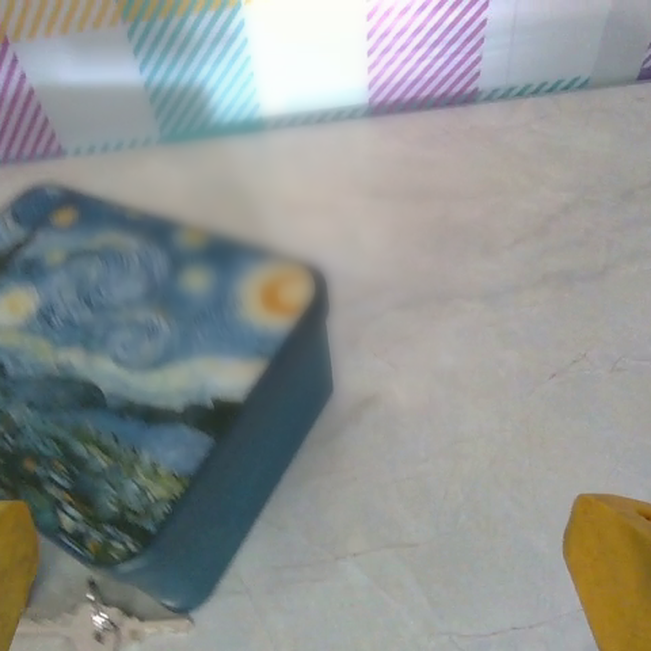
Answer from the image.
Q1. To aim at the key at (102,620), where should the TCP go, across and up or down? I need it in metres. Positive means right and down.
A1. [-0.076, 0.123]

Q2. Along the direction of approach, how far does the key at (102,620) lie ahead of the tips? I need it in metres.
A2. 0.068

